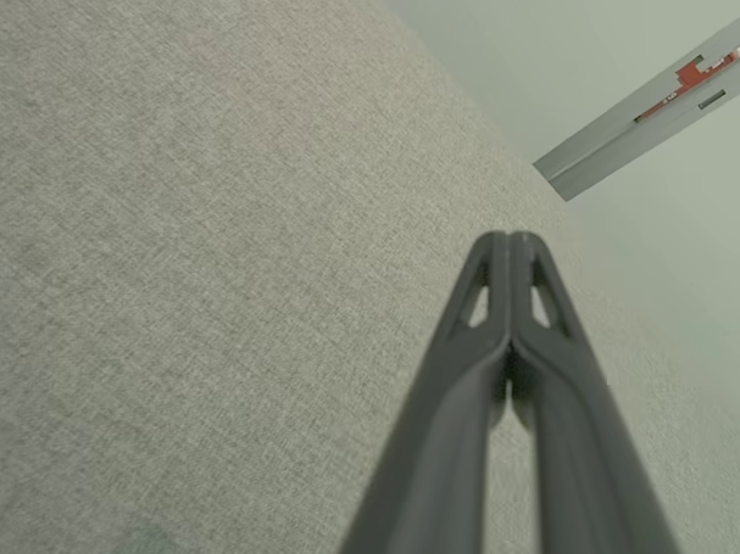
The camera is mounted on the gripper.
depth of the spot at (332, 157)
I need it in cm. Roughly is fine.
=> It's roughly 28 cm from the lens.
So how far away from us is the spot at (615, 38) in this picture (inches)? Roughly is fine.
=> Around 26 in.
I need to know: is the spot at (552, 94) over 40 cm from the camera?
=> yes
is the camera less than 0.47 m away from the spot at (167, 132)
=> yes
